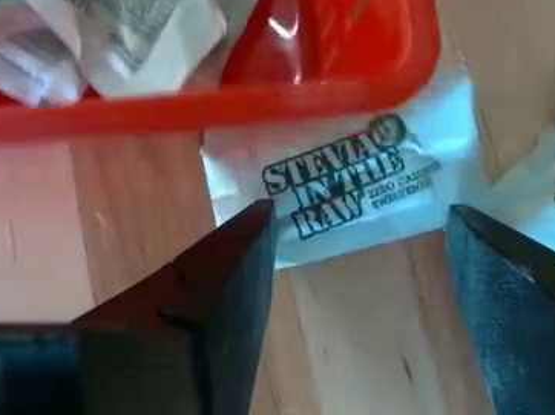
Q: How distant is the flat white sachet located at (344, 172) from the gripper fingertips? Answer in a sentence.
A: The flat white sachet located at (344, 172) lies roughly 0.6 inches from the fingertips.
